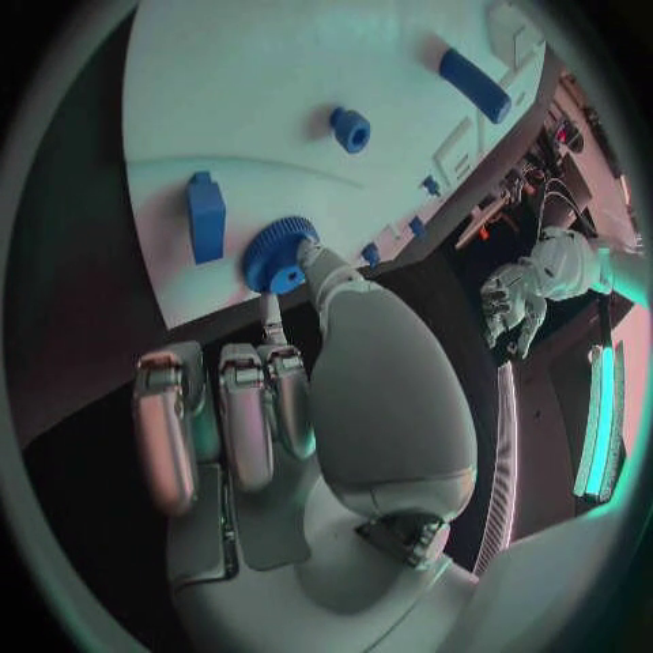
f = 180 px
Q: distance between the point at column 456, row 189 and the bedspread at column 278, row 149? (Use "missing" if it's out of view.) missing
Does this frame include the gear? Yes.
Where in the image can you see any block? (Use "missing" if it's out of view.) column 204, row 214
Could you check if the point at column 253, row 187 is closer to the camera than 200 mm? Yes.
